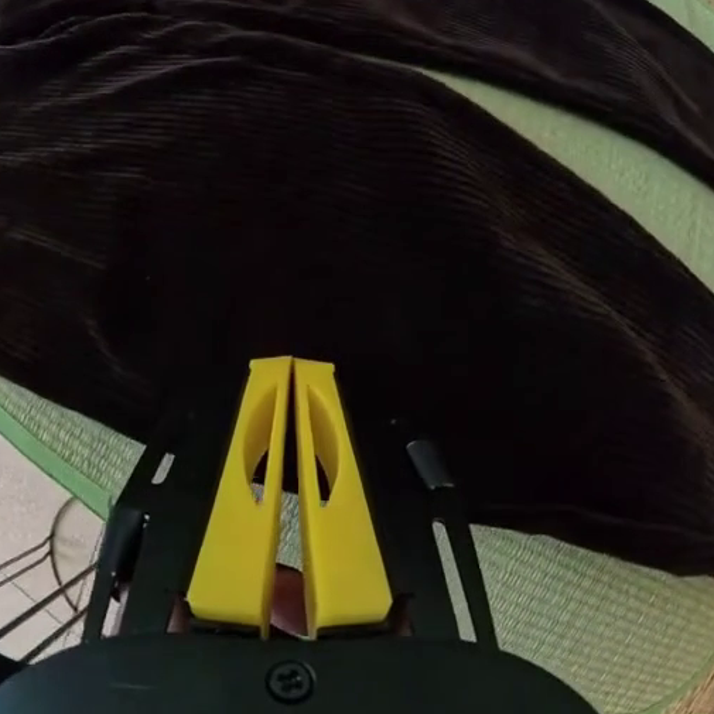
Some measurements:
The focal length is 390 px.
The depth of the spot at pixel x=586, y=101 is 9.1 in.
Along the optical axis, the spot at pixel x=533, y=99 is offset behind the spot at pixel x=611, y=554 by 1.8 in.
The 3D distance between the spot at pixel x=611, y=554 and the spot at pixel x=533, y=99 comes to 11.4 in.
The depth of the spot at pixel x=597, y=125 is 9.3 in.
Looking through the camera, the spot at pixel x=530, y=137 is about 8.9 in away.
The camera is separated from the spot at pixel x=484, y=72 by 9.1 in.
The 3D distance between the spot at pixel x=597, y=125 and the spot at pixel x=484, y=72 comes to 3.5 in.
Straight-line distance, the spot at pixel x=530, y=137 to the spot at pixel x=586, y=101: 2.7 in.
